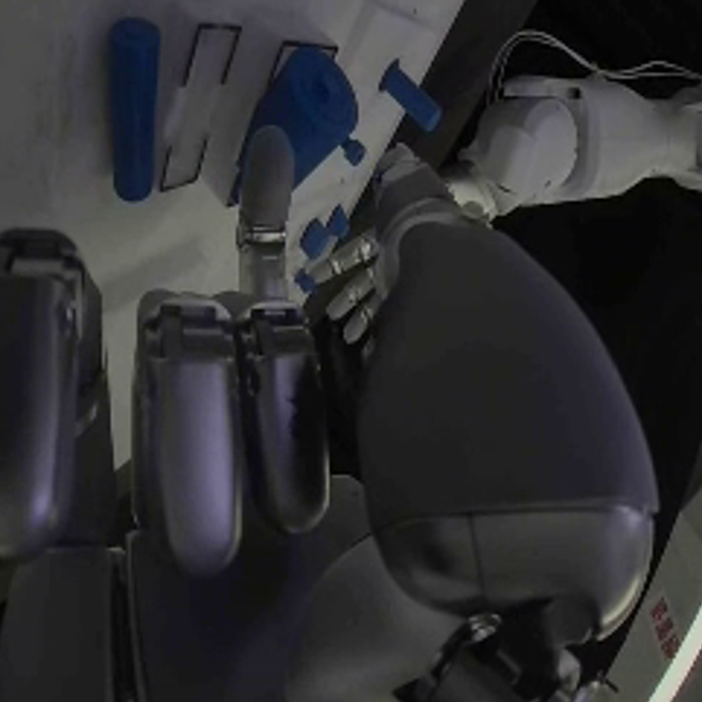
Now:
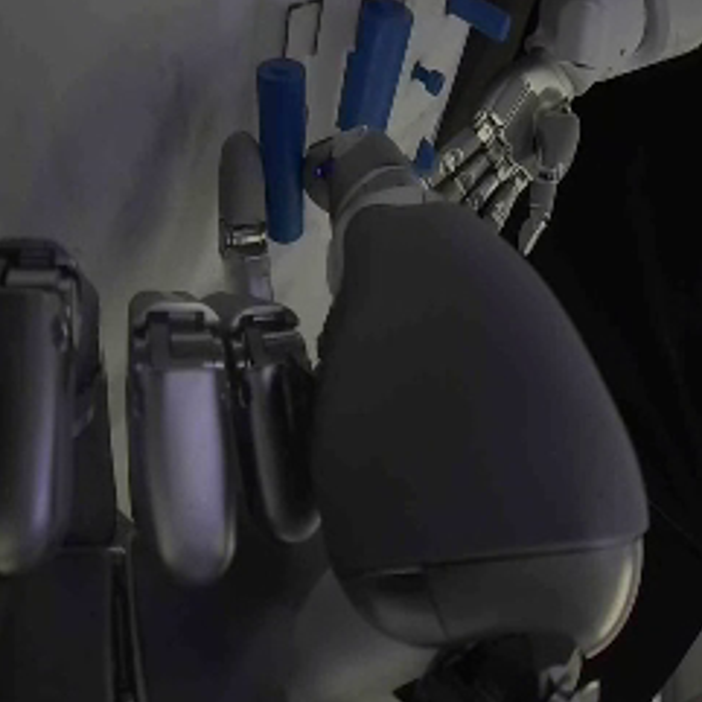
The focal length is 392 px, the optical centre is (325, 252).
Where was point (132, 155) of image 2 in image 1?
[7, 128]
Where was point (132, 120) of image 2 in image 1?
[13, 90]
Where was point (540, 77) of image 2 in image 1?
[465, 189]
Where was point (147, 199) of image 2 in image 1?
[16, 180]
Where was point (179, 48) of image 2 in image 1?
[77, 30]
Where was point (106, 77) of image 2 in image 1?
out of view
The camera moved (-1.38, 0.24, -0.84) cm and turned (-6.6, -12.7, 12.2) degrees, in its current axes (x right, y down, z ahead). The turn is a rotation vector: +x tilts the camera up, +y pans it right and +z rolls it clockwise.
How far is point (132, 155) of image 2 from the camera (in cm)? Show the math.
Match in image 1: (7, 128)
Lens distortion: too large to triangulate
Depth by eye ≈ 10.8 cm
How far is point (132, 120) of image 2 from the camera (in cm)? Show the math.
Match in image 1: (13, 90)
Lens distortion: too large to triangulate
Depth by eye ≈ 10.2 cm
